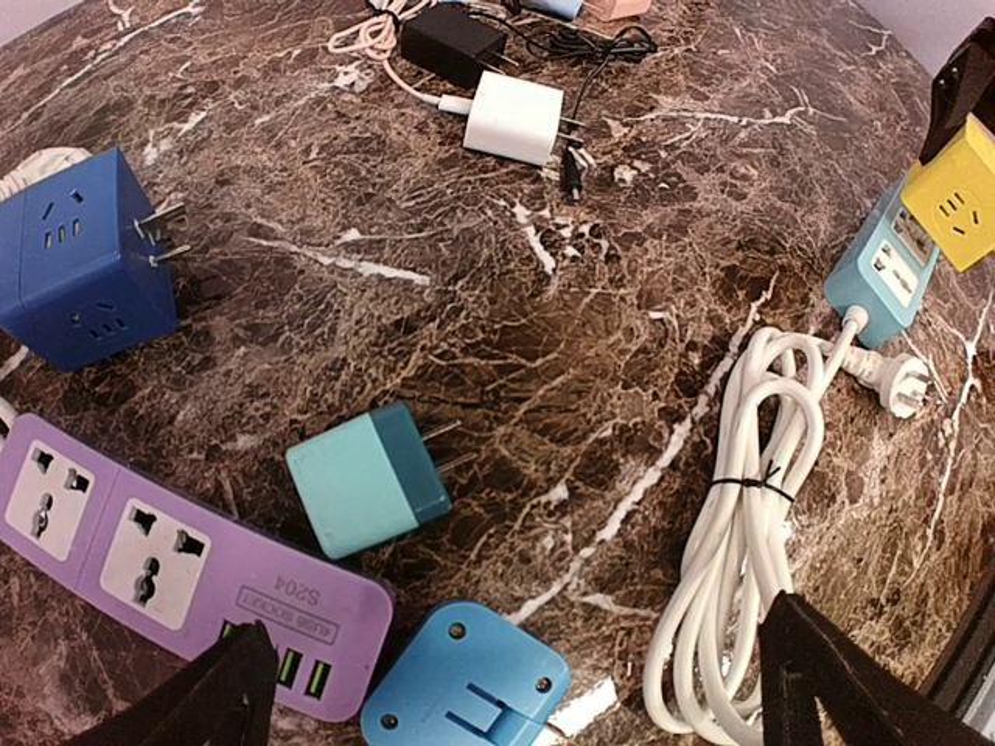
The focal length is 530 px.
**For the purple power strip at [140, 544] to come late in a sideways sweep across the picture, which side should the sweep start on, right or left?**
right

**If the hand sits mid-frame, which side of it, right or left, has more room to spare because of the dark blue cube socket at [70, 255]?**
right

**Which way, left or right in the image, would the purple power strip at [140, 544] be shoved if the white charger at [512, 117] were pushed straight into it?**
left

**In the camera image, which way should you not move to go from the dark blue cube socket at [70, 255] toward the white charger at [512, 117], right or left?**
left

